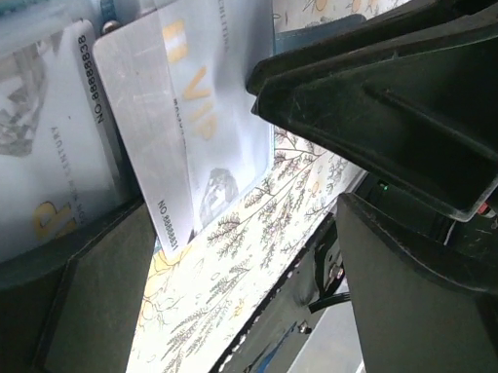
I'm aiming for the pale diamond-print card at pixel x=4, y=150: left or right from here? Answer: left
